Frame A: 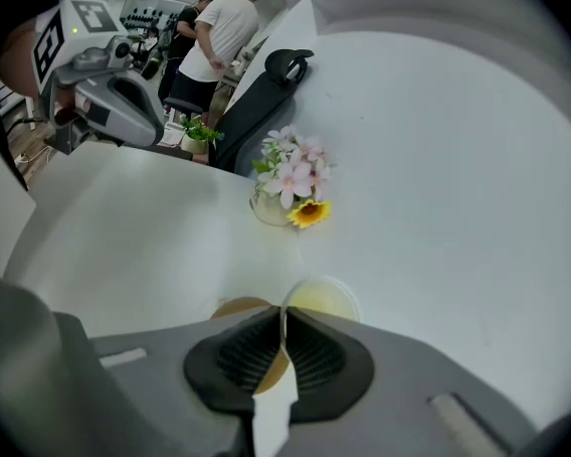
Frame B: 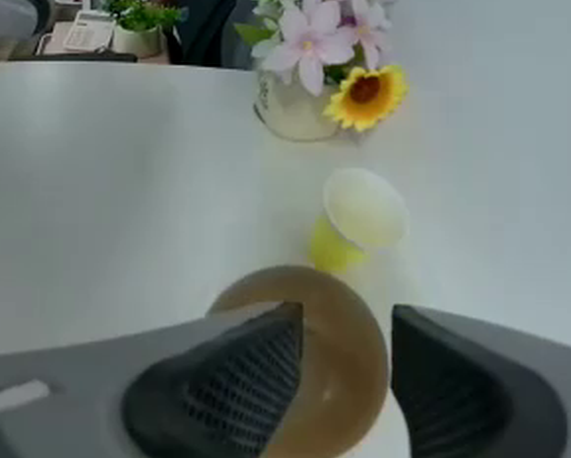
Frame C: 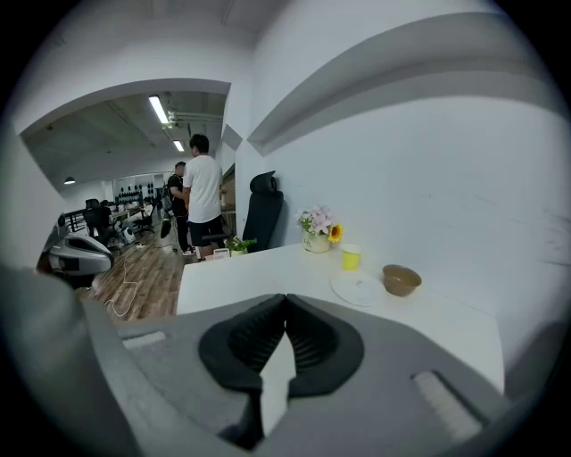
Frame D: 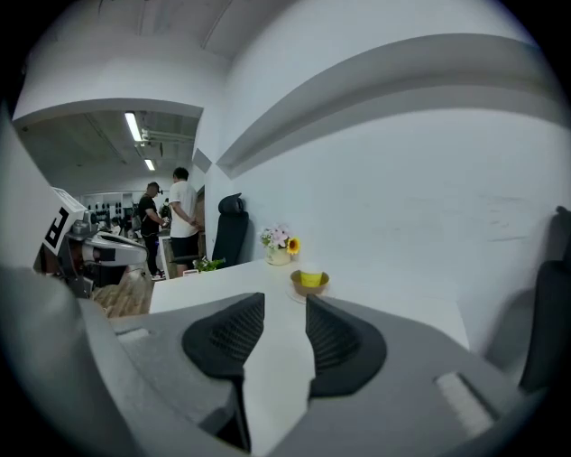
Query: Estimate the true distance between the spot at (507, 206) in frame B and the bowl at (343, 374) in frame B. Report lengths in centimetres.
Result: 17.7 cm
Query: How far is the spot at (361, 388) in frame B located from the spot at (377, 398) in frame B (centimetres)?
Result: 1.2 cm
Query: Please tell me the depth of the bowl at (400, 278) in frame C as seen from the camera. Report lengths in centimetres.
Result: 31.7 cm
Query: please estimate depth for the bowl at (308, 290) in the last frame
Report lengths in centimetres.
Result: 35.3 cm
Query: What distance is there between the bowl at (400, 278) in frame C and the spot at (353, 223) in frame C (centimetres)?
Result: 26.2 cm
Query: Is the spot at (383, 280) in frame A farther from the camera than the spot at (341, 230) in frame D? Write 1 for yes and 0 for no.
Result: 0
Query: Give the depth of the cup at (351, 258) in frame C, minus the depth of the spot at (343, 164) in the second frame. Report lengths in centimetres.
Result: 5.2 cm
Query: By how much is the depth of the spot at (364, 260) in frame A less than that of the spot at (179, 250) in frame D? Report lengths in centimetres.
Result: 110.1 cm
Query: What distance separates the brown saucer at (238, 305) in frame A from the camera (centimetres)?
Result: 16.8 cm
